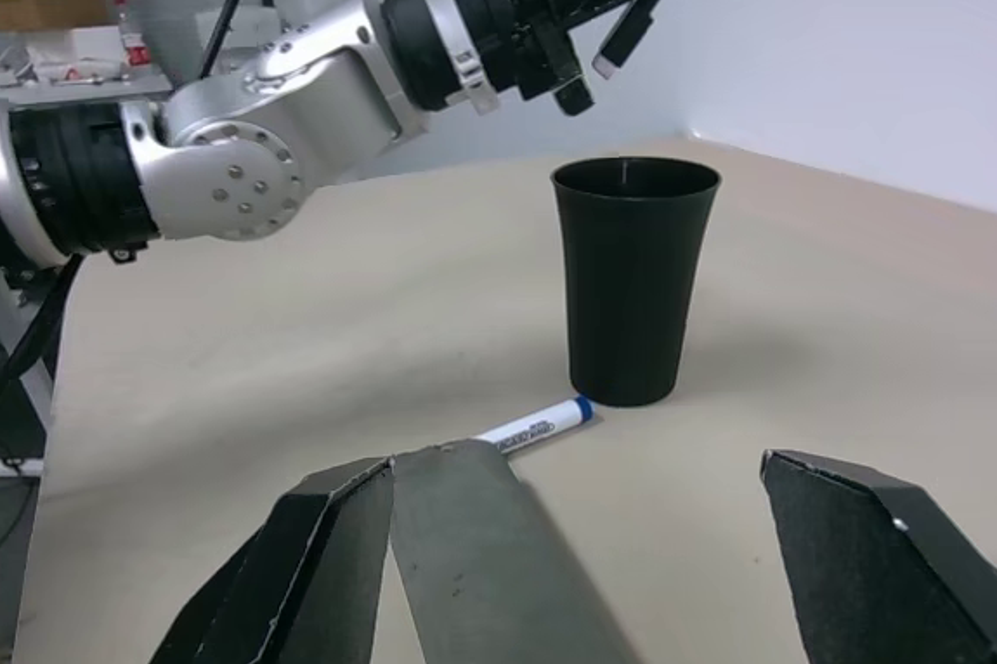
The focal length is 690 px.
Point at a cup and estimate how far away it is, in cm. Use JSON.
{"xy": [630, 271], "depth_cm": 30.5}
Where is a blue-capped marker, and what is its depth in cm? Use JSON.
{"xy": [534, 427], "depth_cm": 32.0}
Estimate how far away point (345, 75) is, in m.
0.26
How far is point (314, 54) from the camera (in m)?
0.25
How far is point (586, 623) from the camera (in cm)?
21.0
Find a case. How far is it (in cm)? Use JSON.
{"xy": [517, 635], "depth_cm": 20.9}
